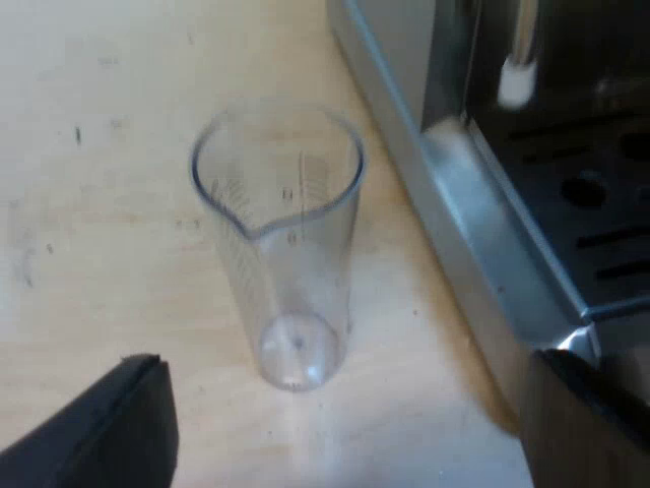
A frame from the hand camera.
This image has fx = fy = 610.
is the table near (91, 203) further away than 9.2 in from cam
Write 1 for yes and 0 for no.
Answer: 1
For this image, determine the depth of the espresso machine near (477, 244).
Answer: 9.5 in.
How much distance separates the camera from the surface at (36, 413)?
Answer: 10.1 in.
Tell me how far into the scene the surface at (249, 242) sits, measured from the camera.
Answer: 6.8 in.
How far is the surface at (52, 148) away from the table near (91, 203)?
Answer: 2.1 in.
Next: the surface at (89, 314) or the surface at (273, 70), which is closer to the camera?
Answer: The surface at (89, 314).
Need depth of the surface at (52, 148) from the camera.
Answer: 13.7 in.
